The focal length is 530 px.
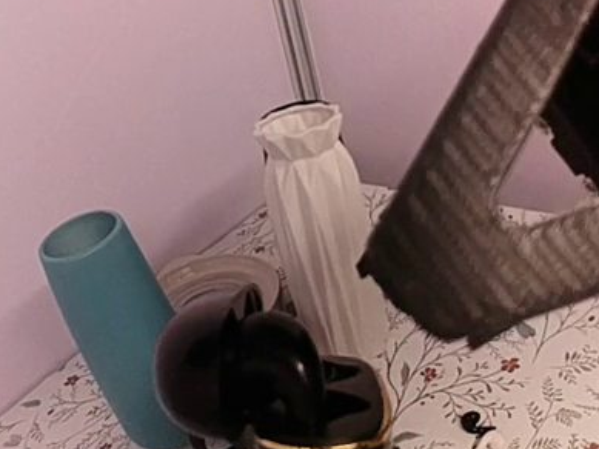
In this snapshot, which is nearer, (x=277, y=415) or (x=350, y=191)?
(x=277, y=415)

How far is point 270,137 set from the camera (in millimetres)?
382

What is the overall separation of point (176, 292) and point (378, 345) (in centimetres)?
27.3

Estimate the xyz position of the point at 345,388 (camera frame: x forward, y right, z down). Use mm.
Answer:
(83, 7, 27)

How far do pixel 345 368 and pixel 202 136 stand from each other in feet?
2.13

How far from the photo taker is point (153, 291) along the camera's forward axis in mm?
398

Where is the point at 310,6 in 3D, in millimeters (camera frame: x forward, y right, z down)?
(754, 15, -332)

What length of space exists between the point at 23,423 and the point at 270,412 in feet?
1.84

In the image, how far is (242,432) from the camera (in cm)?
7.5

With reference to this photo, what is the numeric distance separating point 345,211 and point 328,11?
0.45m

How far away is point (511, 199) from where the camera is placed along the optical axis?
0.70 metres

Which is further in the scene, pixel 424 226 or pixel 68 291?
pixel 68 291

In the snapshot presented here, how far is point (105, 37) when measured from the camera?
56.2 centimetres

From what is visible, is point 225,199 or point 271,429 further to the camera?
point 225,199

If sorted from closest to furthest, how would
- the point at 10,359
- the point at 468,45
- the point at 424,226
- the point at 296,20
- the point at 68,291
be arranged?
the point at 424,226 < the point at 68,291 < the point at 10,359 < the point at 468,45 < the point at 296,20

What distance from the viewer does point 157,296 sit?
402 millimetres

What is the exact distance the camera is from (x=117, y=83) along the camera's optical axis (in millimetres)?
589

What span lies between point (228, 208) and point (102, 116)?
9.69 inches

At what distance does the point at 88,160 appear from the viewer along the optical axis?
1.897 ft

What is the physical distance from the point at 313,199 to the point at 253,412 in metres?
0.33

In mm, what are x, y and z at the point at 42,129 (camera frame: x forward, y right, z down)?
(527, -284, -103)

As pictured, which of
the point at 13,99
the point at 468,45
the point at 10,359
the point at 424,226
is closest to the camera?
the point at 424,226

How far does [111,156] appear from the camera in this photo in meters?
0.60
